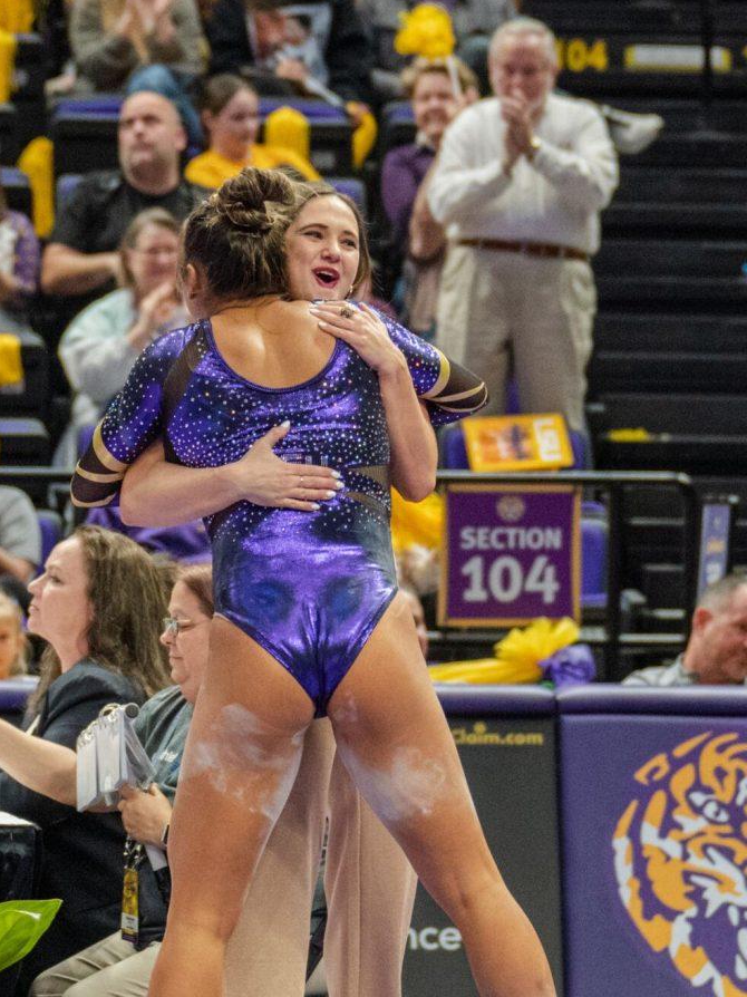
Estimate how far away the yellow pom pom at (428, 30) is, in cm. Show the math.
Edges: (394, 38), (455, 38)
Actual span ≈ 24.9 cm
Span in the image = 455 - 394 = 61 px
Focal length ≈ 4340 px
Distance from the camera = focal length × actual span / span in the image = 4340 × 24.9 / 61 = 1771.6 cm
